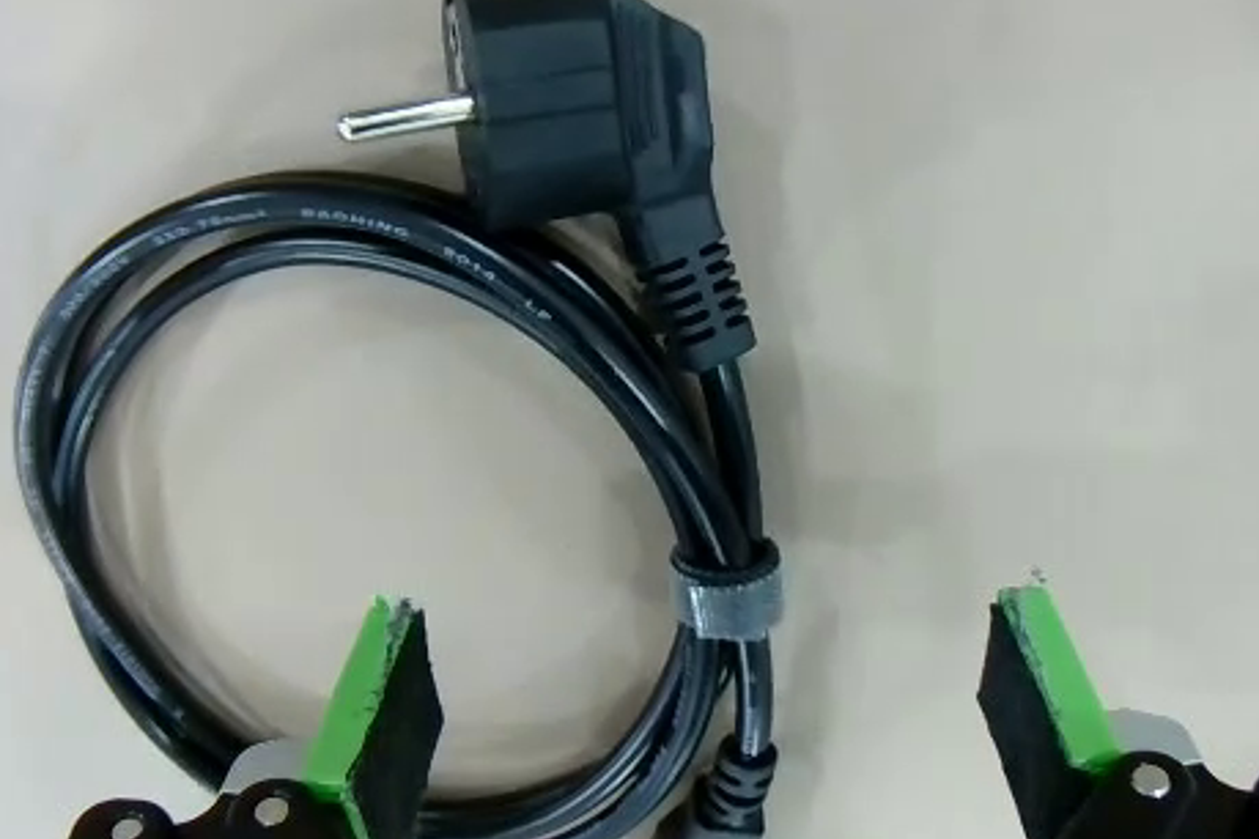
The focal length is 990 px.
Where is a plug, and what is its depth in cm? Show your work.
Location: (577, 111)
Edge pixels: (556, 218), (686, 24)
Apparent size = √((686 - 556)² + (218 - 24)²) = 234 px
Physical size ≈ 3.3 cm
Distance = focal length · physical size / apparent size = 990 · 3.3 / 234 = 14.0 cm
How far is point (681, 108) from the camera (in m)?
0.137
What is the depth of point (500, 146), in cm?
13.0
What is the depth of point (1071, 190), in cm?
15.9
